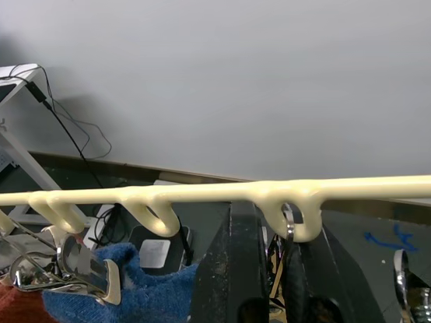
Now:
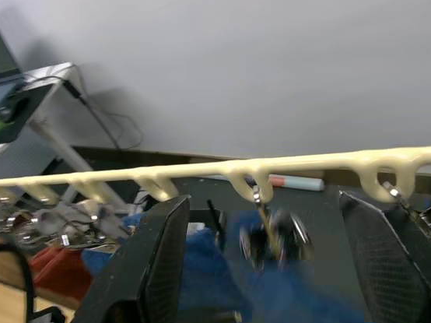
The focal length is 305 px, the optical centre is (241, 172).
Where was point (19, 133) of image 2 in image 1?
out of view
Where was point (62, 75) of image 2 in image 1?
[26, 76]
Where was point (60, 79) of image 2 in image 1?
[23, 80]
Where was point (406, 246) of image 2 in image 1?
on the gripper
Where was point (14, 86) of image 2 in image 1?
out of view
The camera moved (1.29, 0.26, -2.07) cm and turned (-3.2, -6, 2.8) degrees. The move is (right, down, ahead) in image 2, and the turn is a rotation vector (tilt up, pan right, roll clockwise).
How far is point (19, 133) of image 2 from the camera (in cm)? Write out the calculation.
Match in image 1: out of view, so can't triangulate
Depth ≈ 82.3 cm
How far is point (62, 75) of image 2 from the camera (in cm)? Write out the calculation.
Match in image 1: (26, 76)
Lens distortion: small
Corrected for the turn = (26, 76) rotated by (3.2, 6, -2.8) degrees = (63, 73)
Shift in y = 73 − 75 = -2 px, too small to triangulate
Depth ≈ 93.8 cm
